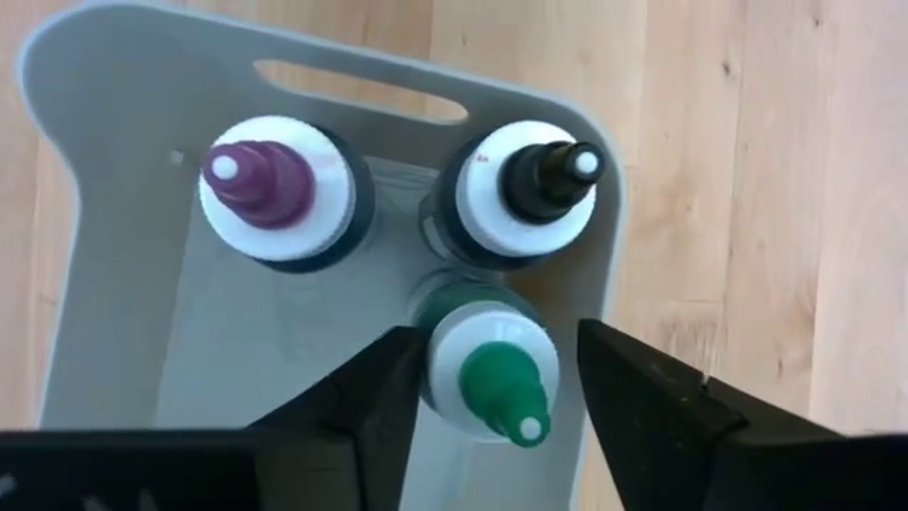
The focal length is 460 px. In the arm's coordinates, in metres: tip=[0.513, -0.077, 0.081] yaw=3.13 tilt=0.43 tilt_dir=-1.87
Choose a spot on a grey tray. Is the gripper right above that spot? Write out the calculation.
Grey tray: pixel (98, 213)
Spot straight below the gripper: (500, 336)
Offset right in the image ≈ -0.105 m
Offset up in the image ≈ 0.030 m
Image right, in the arm's axes = (cos(yaw), sin(yaw)) = (cos(3.13), sin(3.13)) = (-1.000, 0.012)
Image up, in the arm's axes = (-sin(yaw), cos(yaw)) = (-0.012, -1.000)
Move = offset right × image right + offset up × image up = -0.105 × (-1.000, 0.012) + 0.030 × (-0.012, -1.000) = (0.105, -0.031) m
Target = tip + move = (0.513, -0.077) + (0.105, -0.031) = (0.618, -0.108) m
Distance to move = √(0.105² + (-0.031)²) = 0.109 m
Lined up (within 0.02 m)? 0.109 ≥ 0.02, so no
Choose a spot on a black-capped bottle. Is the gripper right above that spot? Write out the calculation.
Black-capped bottle: pixel (528, 192)
Spot straight below the gripper: (500, 336)
Offset right in the image ≈ -0.002 m
Offset up in the image ≈ 0.028 m
Image right, in the arm's axes = (cos(yaw), sin(yaw)) = (cos(3.13), sin(3.13)) = (-1.000, 0.012)
Image up, in the arm's axes = (-sin(yaw), cos(yaw)) = (-0.012, -1.000)
Move = offset right × image right + offset up × image up = -0.002 × (-1.000, 0.012) + 0.028 × (-0.012, -1.000) = (0.002, -0.028) m
Target = tip + move = (0.513, -0.077) + (0.002, -0.028) = (0.515, -0.105) m
Distance to move = √(0.002² + (-0.028)²) = 0.028 m
Lined up (within 0.02 m)? 0.028 ≥ 0.02, so no
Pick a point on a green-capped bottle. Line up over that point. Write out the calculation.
Green-capped bottle: pixel (488, 372)
Spot straight below the gripper: (500, 336)
Offset right in the image ≈ -0.008 m
Offset up in the image ≈ -0.004 m
Image right, in the arm's axes = (cos(yaw), sin(yaw)) = (cos(3.13), sin(3.13)) = (-1.000, 0.012)
Image up, in the arm's axes = (-sin(yaw), cos(yaw)) = (-0.012, -1.000)
Move = offset right × image right + offset up × image up = -0.008 × (-1.000, 0.012) + (-0.004) × (-0.012, -1.000) = (0.008, 0.004) m
Target = tip + move = (0.513, -0.077) + (0.008, 0.004) = (0.521, -0.073) m
Distance to move = √(0.008² + 0.004²) = 0.009 m
Lined up already (within 0.02 m)? 0.009 < 0.02, so yes
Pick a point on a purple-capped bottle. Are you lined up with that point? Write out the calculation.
Purple-capped bottle: pixel (274, 192)
Spot straight below the gripper: (500, 336)
Offset right in the image ≈ -0.044 m
Offset up in the image ≈ 0.026 m
Image right, in the arm's axes = (cos(yaw), sin(yaw)) = (cos(3.13), sin(3.13)) = (-1.000, 0.012)
Image up, in the arm's axes = (-sin(yaw), cos(yaw)) = (-0.012, -1.000)
Move = offset right × image right + offset up × image up = -0.044 × (-1.000, 0.012) + 0.026 × (-0.012, -1.000) = (0.044, -0.027) m
Target = tip + move = (0.513, -0.077) + (0.044, -0.027) = (0.557, -0.104) m
Distance to move = √(0.044² + (-0.027)²) = 0.052 m
Lined up (within 0.02 m)? 0.052 ≥ 0.02, so no
